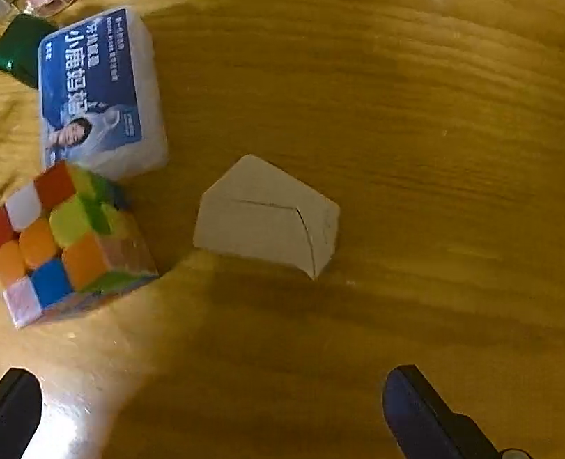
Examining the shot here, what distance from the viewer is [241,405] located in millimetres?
195

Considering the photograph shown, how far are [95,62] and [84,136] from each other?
4.0 centimetres

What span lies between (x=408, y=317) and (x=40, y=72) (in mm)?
223

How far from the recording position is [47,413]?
0.661 feet

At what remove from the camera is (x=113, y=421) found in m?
0.198

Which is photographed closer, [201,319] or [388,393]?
[388,393]

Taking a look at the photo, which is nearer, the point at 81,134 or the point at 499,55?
the point at 81,134

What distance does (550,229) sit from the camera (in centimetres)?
19.2

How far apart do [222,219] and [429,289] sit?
101mm

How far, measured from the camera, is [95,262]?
0.500 ft

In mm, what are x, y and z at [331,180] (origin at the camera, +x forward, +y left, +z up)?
(205, -24, 23)

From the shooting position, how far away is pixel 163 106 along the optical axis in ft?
0.712

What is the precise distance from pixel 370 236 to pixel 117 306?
130 millimetres

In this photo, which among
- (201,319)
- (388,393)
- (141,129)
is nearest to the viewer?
(388,393)

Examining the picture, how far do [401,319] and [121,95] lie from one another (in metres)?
0.167

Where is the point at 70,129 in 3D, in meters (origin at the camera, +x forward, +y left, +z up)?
(0.183, 0.099, 0.049)

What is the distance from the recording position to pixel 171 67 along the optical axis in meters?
0.220

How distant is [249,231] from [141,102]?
78mm

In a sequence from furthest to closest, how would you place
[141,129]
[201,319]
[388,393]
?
[201,319] > [141,129] > [388,393]

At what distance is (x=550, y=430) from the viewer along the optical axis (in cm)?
17.9

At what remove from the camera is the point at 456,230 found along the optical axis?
0.197m

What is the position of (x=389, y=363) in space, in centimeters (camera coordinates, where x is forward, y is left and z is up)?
(19.2, -5.2, -6.2)

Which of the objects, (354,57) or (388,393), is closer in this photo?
(388,393)
